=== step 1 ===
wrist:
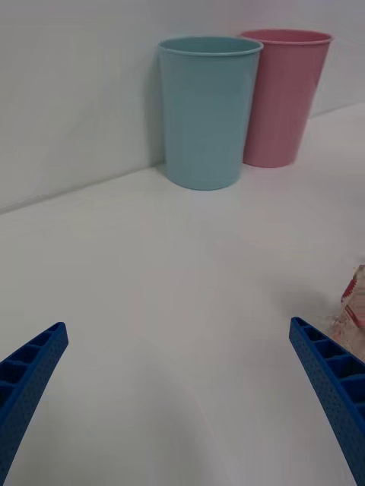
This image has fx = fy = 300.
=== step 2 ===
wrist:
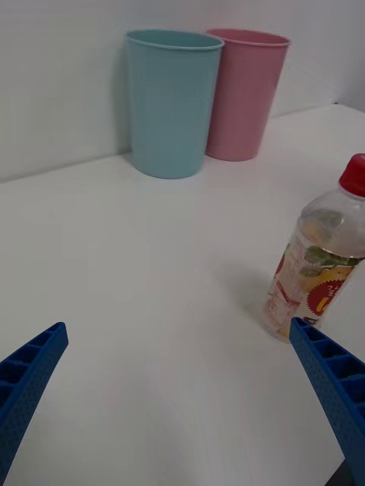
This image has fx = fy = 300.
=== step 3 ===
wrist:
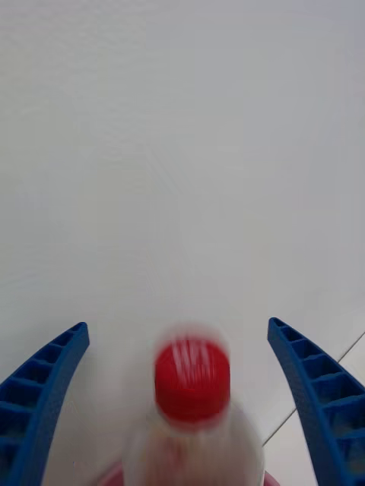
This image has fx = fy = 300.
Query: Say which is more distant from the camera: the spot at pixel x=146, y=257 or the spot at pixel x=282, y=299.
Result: the spot at pixel x=282, y=299
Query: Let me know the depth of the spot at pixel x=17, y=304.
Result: around 13.6 cm
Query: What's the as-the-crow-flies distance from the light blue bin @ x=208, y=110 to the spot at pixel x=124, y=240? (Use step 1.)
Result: around 23.9 cm
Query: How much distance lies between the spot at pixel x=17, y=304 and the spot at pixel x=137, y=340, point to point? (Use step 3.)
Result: around 8.1 cm
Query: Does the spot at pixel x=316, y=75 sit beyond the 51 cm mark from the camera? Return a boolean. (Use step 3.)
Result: false
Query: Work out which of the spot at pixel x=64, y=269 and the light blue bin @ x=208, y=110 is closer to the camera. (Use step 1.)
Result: the spot at pixel x=64, y=269
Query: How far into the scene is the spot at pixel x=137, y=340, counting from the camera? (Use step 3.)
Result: around 19.2 cm
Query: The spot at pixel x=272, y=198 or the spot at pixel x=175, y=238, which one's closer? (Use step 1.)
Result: the spot at pixel x=175, y=238
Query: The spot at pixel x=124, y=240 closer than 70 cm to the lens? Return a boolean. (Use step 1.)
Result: true
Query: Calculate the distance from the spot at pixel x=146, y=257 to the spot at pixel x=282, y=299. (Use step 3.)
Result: around 18.1 cm
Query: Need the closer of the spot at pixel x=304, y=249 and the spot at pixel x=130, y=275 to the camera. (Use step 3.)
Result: the spot at pixel x=130, y=275
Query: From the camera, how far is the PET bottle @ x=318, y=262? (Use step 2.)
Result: around 25.8 cm
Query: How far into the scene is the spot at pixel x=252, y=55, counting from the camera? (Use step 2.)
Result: around 51.4 cm
